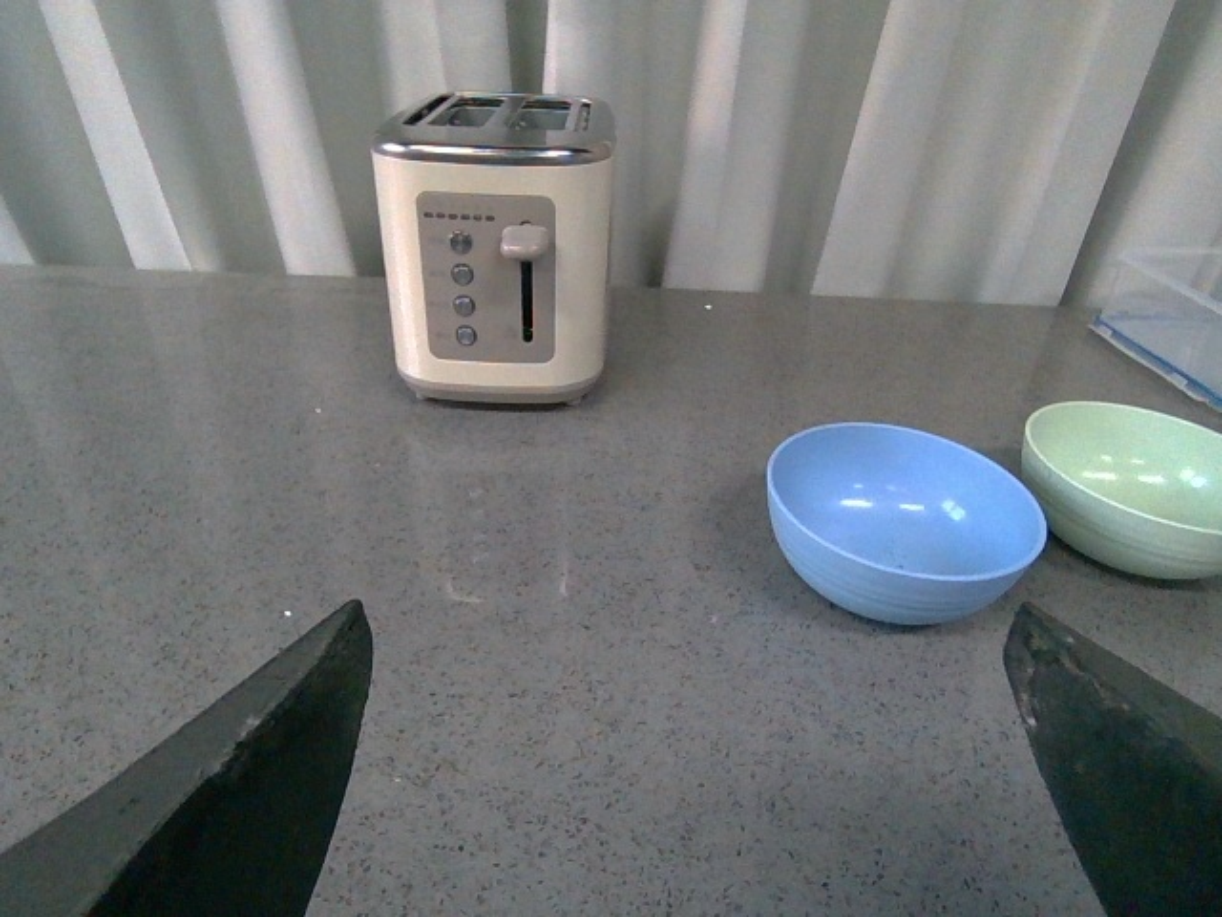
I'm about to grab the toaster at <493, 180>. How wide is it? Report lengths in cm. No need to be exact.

~14 cm.

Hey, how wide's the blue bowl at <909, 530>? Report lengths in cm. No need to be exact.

~13 cm.

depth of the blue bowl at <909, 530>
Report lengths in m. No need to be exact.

~0.42 m.

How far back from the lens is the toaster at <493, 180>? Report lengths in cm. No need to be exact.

~45 cm.

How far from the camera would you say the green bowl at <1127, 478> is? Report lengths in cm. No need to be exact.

~46 cm.

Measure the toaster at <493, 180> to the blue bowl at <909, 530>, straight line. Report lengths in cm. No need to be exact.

~31 cm.

